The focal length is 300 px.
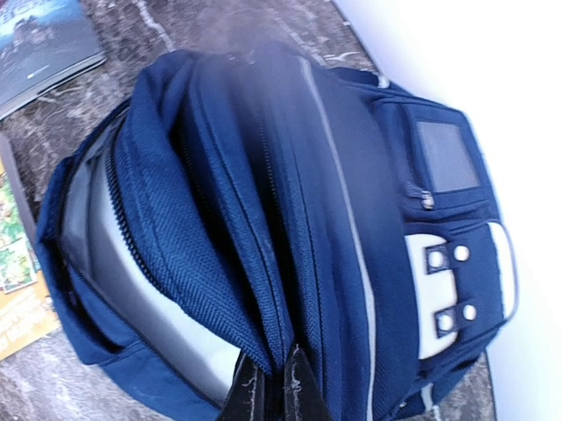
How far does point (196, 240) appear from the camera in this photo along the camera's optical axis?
0.088 meters

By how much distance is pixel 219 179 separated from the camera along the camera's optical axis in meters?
0.098

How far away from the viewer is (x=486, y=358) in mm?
399

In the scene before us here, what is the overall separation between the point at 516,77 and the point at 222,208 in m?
0.391

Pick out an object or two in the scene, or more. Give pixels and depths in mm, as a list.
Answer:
- blue fabric [264,264]: 88 mm

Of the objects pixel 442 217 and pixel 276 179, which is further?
pixel 442 217

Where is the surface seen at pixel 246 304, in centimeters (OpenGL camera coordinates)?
(-0.8, -2.7, -8.5)

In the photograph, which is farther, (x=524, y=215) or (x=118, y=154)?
(x=524, y=215)

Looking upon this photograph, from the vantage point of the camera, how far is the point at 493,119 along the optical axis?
31.0 centimetres

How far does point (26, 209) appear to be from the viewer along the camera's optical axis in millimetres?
217

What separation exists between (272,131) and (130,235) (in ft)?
0.219

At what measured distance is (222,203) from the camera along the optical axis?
9.5 cm

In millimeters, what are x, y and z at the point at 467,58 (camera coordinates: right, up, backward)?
(259, 203, -307)

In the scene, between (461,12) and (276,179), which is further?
(461,12)

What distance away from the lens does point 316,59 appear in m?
0.384

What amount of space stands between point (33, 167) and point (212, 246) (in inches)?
10.49

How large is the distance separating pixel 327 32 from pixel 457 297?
0.408 m

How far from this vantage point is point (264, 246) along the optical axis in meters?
0.090
